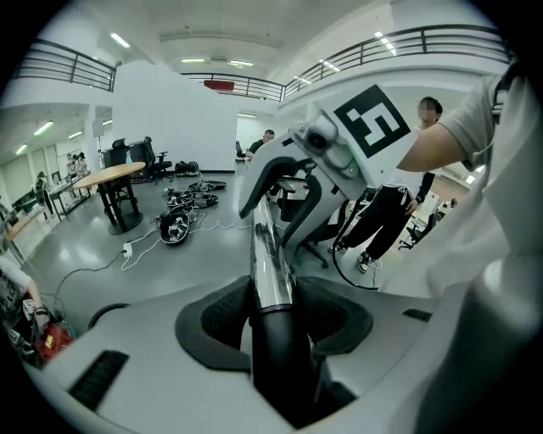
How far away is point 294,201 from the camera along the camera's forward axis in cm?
108.2

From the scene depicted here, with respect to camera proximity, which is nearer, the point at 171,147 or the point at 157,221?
the point at 157,221

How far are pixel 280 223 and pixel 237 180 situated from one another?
205.8 cm

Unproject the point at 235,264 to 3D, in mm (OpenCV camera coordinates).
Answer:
(-336, 468, 1136)

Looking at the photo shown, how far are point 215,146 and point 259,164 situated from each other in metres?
4.079

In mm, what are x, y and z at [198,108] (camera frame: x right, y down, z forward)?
(-1978, -2884, 2590)

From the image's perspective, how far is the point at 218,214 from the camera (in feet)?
5.934

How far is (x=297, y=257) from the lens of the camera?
1291mm

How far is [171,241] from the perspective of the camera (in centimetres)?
113.5

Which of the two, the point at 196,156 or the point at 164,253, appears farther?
the point at 196,156

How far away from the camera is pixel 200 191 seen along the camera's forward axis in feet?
7.622

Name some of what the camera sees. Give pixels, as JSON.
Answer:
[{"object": "chrome wand", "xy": [270, 255]}, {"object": "black vacuum hose", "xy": [279, 365]}]

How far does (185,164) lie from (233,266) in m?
3.338

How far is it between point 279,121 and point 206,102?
371.4 cm

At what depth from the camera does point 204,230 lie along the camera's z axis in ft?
4.780

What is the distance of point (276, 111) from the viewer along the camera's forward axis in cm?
452.6

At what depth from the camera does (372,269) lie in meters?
1.241

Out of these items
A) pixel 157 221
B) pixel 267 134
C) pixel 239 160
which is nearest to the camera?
pixel 157 221
